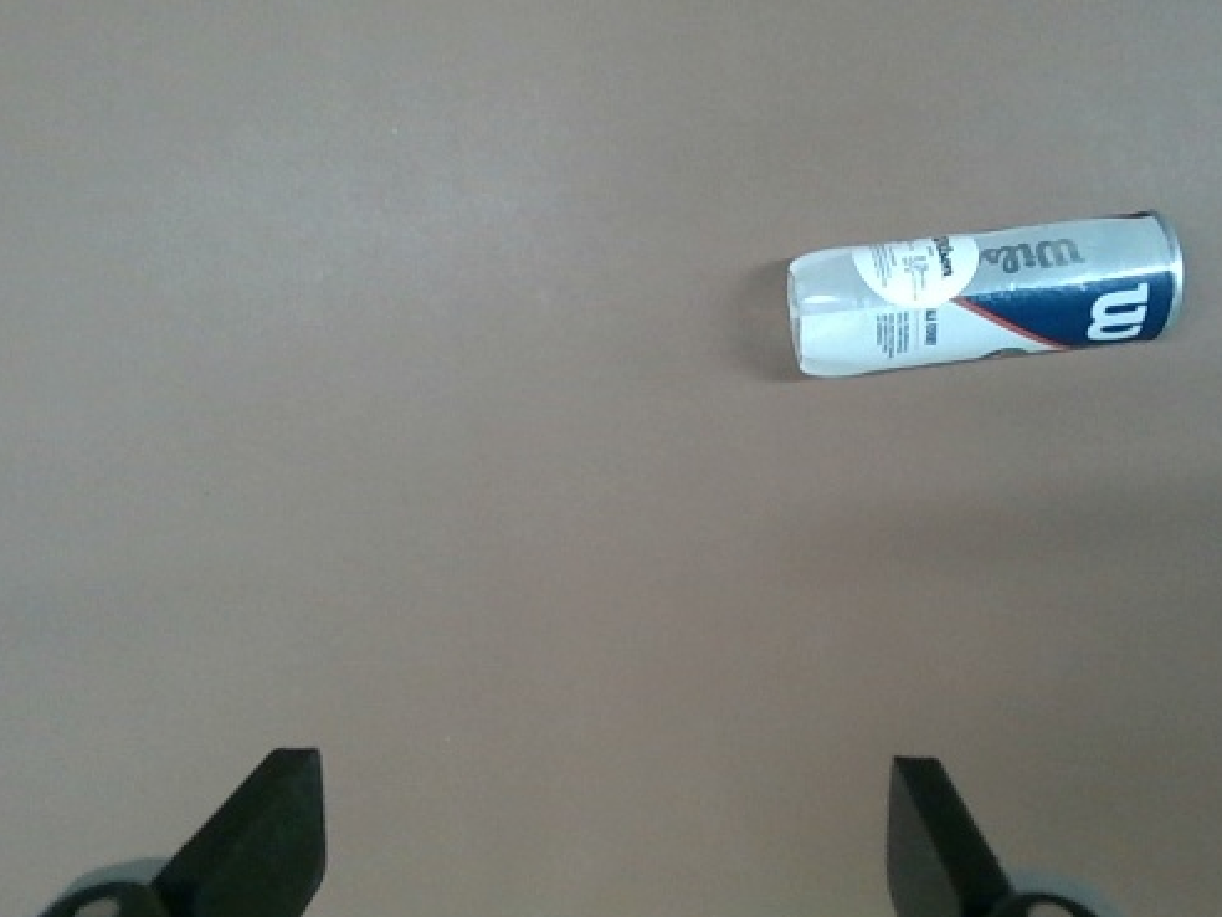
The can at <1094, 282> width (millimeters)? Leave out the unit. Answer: 70
